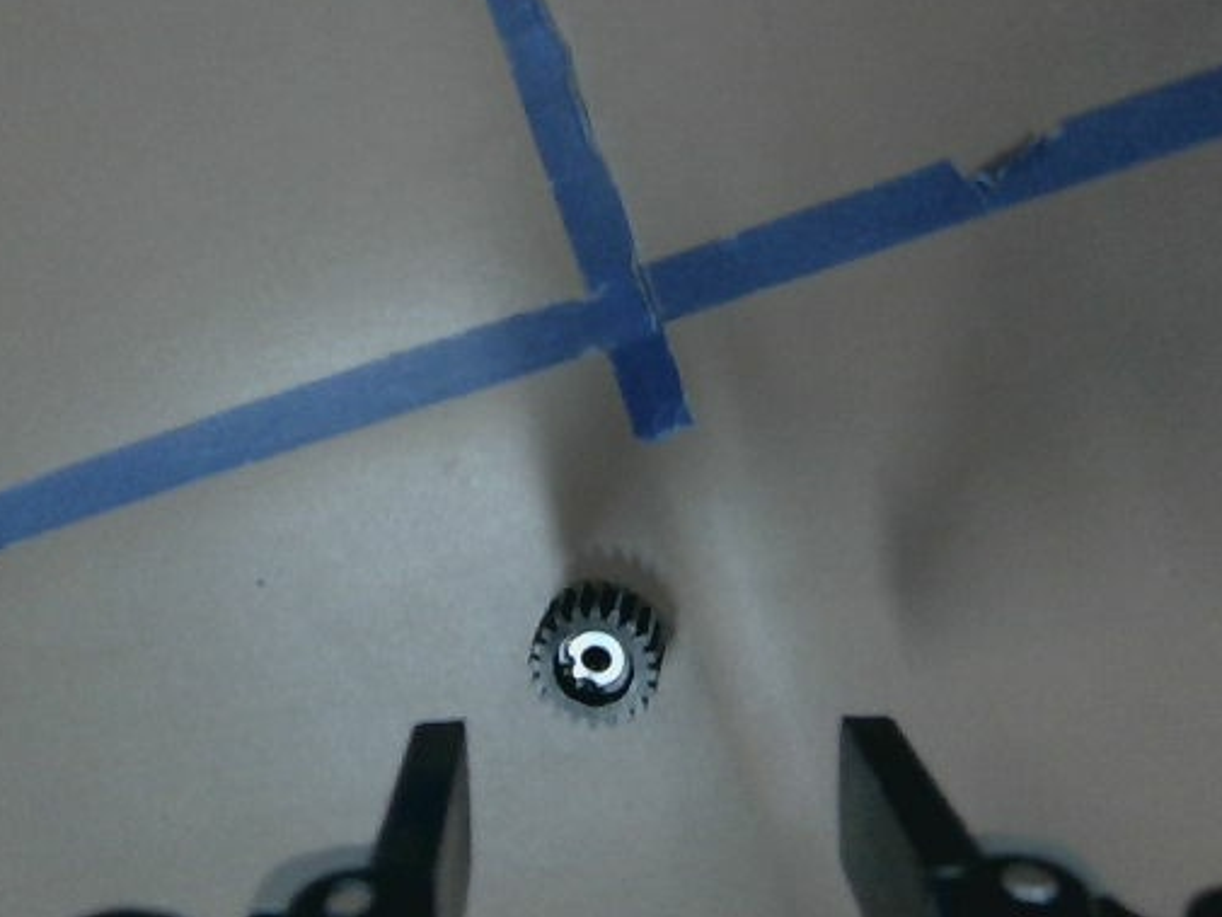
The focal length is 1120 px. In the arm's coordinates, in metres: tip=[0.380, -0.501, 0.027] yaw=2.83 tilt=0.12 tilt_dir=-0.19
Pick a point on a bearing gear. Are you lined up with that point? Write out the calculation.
Bearing gear: at (598, 647)
Spot straight below the gripper: (663, 695)
Error right in the picture ≈ -0.010 m
Error up in the picture ≈ 0.009 m
Picture right, in the arm's axes = (cos(yaw), sin(yaw)) = (cos(2.83), sin(2.83)) = (-0.952, 0.307)
Picture up, in the arm's axes = (-sin(yaw), cos(yaw)) = (-0.307, -0.952)
Move = error right × picture right + error up × picture up = -0.010 × (-0.952, 0.307) + 0.009 × (-0.307, -0.952) = (0.007, -0.012) m
New position = tip + move = (0.380, -0.501) + (0.007, -0.012) = (0.387, -0.513) m
Distance to move = √(0.007² + (-0.012)²) = 0.014 m
Lined up (within 0.02 m)? 0.014 < 0.02, so yes
